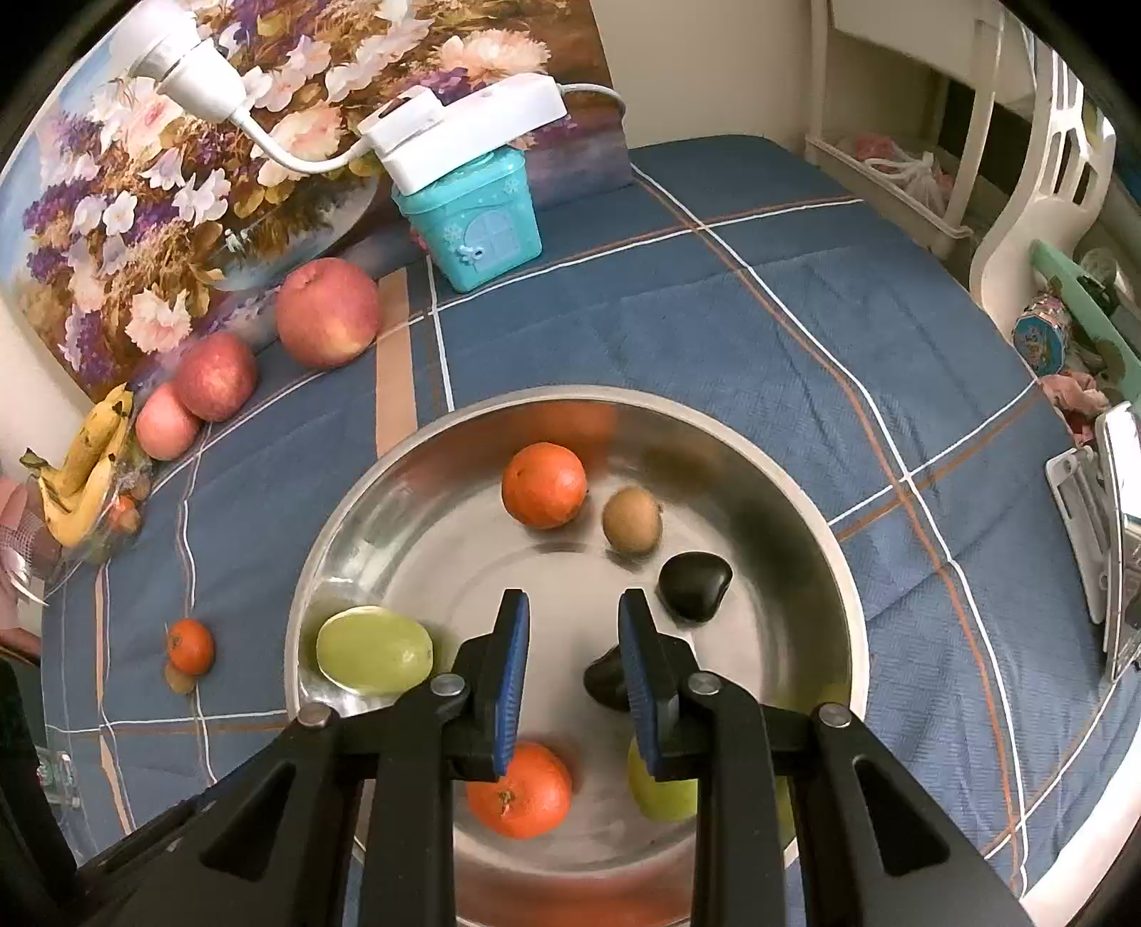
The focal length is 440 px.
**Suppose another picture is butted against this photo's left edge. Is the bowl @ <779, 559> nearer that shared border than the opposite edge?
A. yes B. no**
B. no

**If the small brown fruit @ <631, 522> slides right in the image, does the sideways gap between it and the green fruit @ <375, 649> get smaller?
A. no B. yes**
A. no

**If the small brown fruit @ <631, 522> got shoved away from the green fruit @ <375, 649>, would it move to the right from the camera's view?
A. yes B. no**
A. yes

